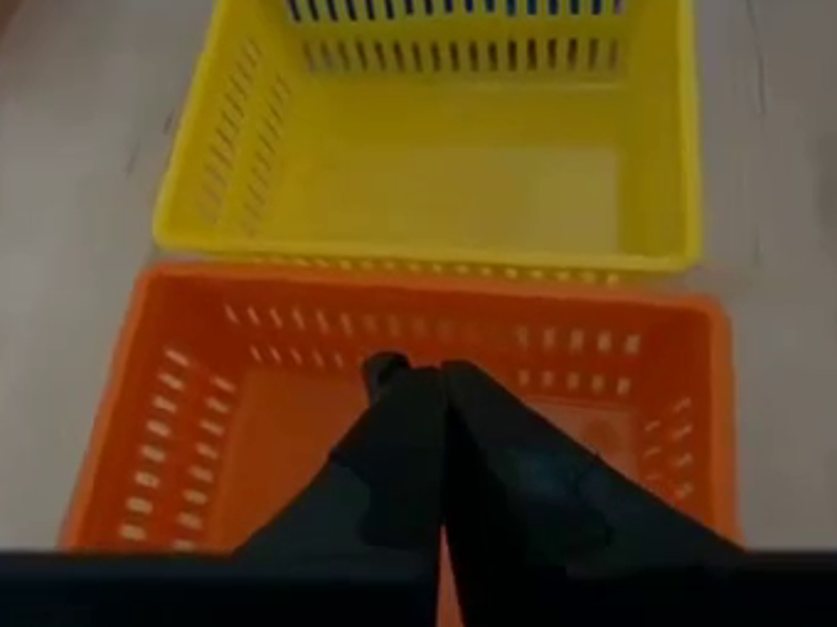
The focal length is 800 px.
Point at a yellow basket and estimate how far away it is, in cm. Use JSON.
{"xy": [444, 111], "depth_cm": 30.5}
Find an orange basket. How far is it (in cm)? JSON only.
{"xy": [247, 343], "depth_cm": 25.2}
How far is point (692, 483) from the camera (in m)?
0.18
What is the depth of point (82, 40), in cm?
36.7
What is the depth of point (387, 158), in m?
0.30
